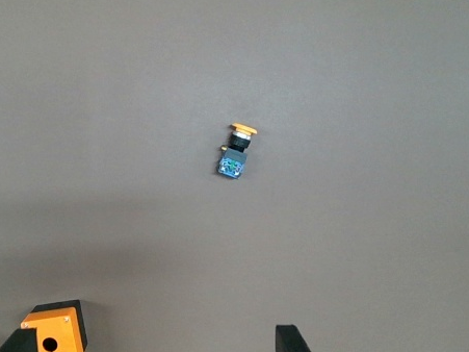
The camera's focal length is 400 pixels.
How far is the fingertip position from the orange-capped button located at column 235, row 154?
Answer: 0.444m
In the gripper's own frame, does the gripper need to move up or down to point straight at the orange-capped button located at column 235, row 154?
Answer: up
